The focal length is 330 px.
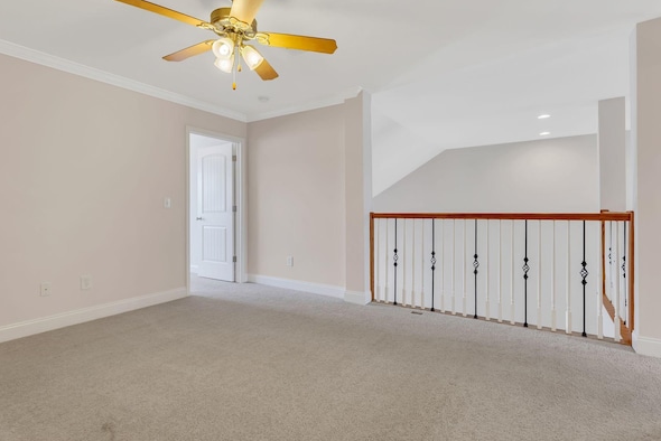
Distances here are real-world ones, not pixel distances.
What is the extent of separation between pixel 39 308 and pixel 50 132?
5.07 feet

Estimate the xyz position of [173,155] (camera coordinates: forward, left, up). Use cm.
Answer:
(394, 186, 78)

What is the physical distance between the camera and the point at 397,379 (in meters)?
2.05

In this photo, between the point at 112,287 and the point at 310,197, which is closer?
the point at 112,287

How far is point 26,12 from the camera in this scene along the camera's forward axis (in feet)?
7.47

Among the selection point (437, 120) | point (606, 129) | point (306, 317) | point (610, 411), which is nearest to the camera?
point (610, 411)

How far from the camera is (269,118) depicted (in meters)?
4.58

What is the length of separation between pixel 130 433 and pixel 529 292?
729cm

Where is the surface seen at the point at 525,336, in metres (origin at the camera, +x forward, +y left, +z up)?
(2.73, -1.63, -0.96)

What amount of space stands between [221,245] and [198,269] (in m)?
0.70

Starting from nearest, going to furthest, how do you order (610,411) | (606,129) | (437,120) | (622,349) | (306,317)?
(610,411)
(622,349)
(306,317)
(606,129)
(437,120)

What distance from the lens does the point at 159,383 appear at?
2053mm

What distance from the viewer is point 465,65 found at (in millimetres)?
3086

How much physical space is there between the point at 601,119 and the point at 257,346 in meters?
4.78

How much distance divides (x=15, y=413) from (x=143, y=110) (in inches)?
115

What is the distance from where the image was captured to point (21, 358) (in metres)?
2.42

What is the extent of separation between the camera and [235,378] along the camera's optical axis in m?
2.10

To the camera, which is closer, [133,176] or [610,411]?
[610,411]

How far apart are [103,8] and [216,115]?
222 cm

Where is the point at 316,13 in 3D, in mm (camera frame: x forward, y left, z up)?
(2257, 95, 1429)

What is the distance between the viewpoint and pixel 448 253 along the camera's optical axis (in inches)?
281

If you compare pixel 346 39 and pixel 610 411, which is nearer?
pixel 610 411

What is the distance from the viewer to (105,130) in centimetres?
334
